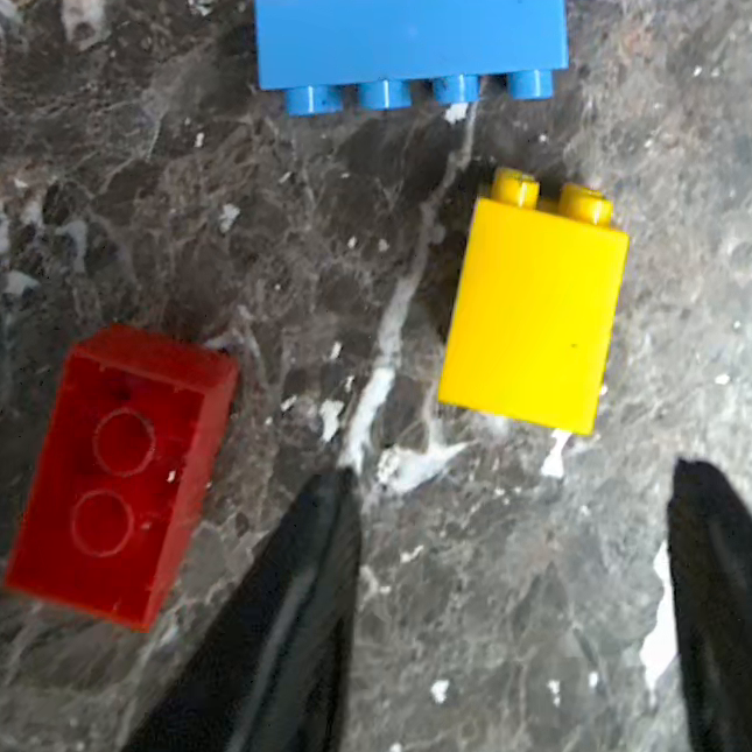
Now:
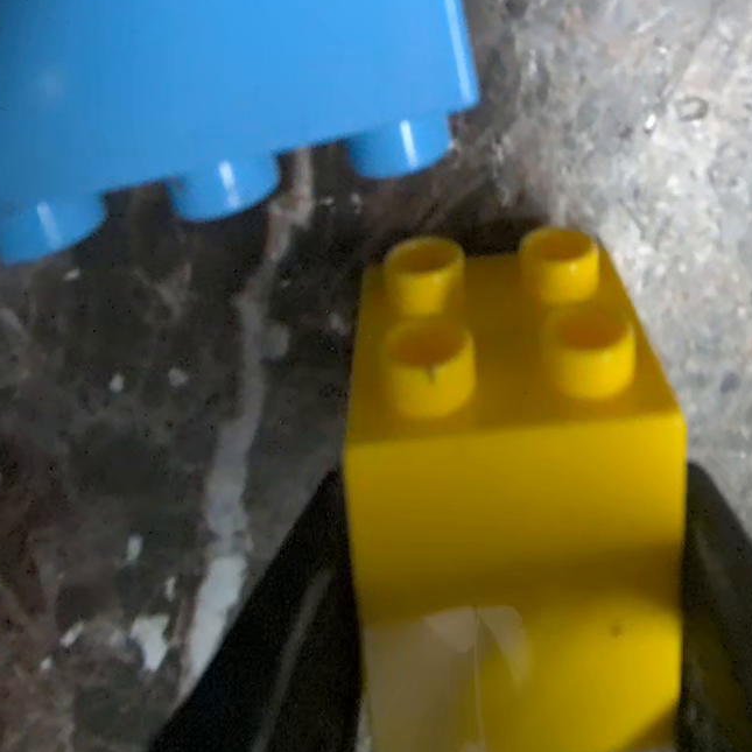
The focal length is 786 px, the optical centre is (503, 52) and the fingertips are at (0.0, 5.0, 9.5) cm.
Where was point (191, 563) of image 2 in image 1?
[364, 368]
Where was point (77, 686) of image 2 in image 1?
[281, 442]
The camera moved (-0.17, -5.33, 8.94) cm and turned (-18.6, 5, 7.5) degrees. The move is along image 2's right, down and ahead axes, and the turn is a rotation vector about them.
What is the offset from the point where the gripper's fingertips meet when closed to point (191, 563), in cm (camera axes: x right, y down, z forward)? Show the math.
In image 1: (364, 368)
Lens distortion: small
With the camera's turn undone = (364, 368) rotated by (18.6, -5, -7.5) degrees = (329, 119)
Disparity in y = 119 − 563 = -444 px
Pixels from centre = 119 − 52 = 67 px
Depth = (focal length × move down − pixels from centre × move ahead) / disparity = (786 × (-5.33) − 67 × 8.94) / (-444) = (-4189.38 − 598.98) / (-444) = -4788.36 / (-444) = 10.8 cm
Right of the camera ≈ -4.3 cm
Down from the camera ≈ 6.6 cm
Offset = (right, down, depth) − fingertips = (-4.3, 6.6, 10.8) − (0.0, 5.0, 9.5) = (-4.3, 1.6, 1.3) cm
Is that point where the fingertips would close? no
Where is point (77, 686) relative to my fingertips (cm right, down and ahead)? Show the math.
In image 1: (281, 442)
Lens distortion: small
With the camera's turn undone = (281, 442) rotated by (18.6, -5, -7.5) degrees = (265, 193)
Disparity in y = 193 − 686 = -493 px
Pixels from centre = 193 − 52 = 141 px
Depth = (focal length × move down − pixels from centre × move ahead) / disparity = (786 × (-5.33) − 141 × 8.94) / (-493) = (-4189.38 − 1260.54) / (-493) = -5449.92 / (-493) = 11.1 cm
Right of the camera ≈ -6.0 cm
Down from the camera ≈ 8.4 cm
Offset = (right, down, depth) − fingertips = (-6.0, 8.4, 11.1) − (0.0, 5.0, 9.5) = (-6.0, 3.4, 1.6) cm
Is that point where the fingertips would close? no
